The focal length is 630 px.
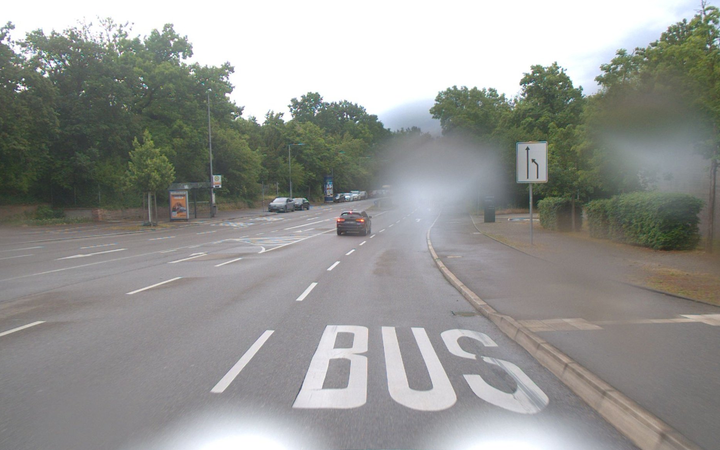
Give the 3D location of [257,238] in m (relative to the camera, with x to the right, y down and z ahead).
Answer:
(-5.51, 0.68, 33.69)

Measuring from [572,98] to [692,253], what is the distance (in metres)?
52.1

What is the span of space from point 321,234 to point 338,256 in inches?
590

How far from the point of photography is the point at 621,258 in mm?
18552

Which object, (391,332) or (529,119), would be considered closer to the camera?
(391,332)

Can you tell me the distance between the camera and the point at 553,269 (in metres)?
16.7

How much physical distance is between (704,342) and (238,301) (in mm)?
7495

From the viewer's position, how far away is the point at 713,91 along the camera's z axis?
1846 cm

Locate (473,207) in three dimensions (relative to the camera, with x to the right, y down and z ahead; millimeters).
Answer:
(13615, -1989, 74902)

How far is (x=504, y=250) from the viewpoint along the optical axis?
79.8 ft

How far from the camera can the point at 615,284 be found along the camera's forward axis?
1292cm

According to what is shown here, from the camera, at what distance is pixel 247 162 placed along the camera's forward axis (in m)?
73.1

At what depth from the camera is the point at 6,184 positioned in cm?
4066

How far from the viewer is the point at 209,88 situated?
55662 millimetres

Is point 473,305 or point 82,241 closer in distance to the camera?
point 473,305

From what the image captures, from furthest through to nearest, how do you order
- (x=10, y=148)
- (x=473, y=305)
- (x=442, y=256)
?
1. (x=10, y=148)
2. (x=442, y=256)
3. (x=473, y=305)

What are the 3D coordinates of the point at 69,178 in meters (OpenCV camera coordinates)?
(-21.12, -3.24, 45.76)

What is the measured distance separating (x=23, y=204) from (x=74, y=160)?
446 cm

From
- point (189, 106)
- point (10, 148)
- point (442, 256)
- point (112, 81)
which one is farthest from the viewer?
point (189, 106)

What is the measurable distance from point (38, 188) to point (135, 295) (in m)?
40.1

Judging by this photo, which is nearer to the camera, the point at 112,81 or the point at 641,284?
the point at 641,284

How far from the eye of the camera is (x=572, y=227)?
3488 centimetres

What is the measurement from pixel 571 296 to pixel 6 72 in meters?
38.4
